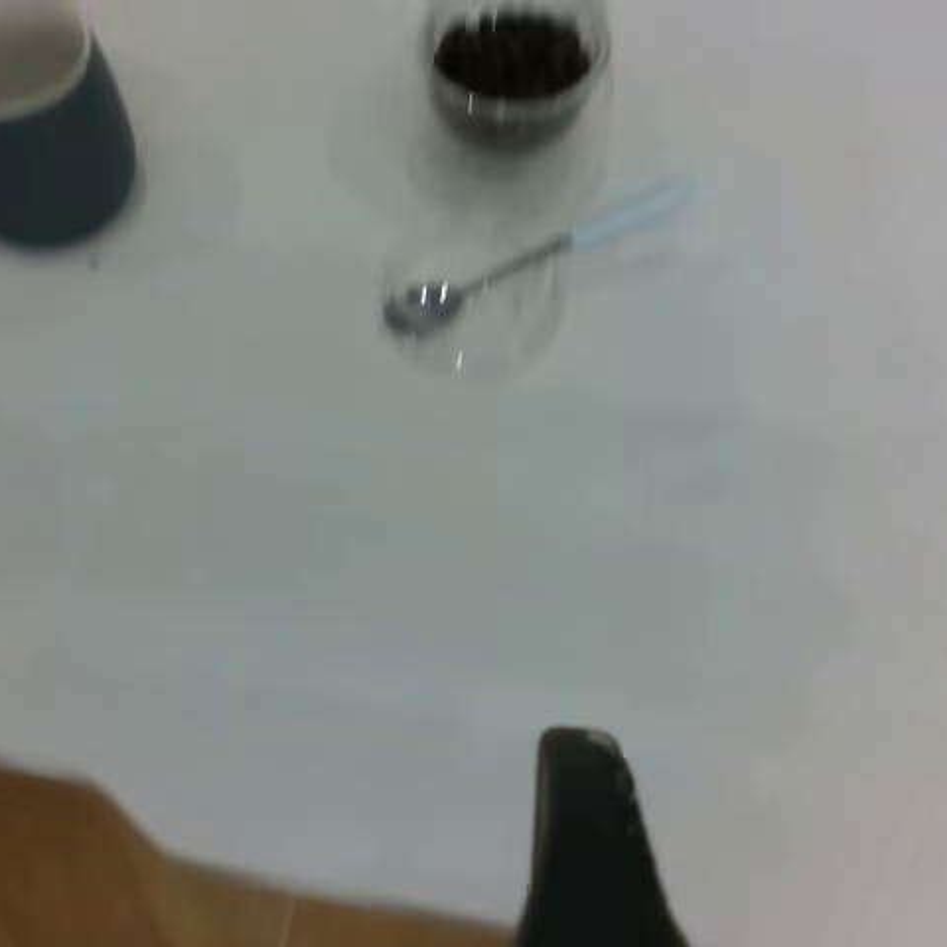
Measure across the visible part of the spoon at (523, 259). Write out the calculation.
Actual size: about 17.2 cm
Edges: (389, 325), (686, 179)
Size in pixels = sqrt((686 - 389)^2 + (325 - 179)^2) = 331 px
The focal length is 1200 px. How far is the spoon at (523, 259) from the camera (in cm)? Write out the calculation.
Distance = focal length * actual size / size in pixels = 1200 * 17.2 / 331 = 62.4 cm
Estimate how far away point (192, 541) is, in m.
0.521
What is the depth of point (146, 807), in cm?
46.8
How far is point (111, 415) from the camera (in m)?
0.552
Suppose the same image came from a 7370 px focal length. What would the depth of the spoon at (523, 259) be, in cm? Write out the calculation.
Distance = focal length * actual size / size in pixels = 7370 * 17.2 / 331 = 383.0 cm
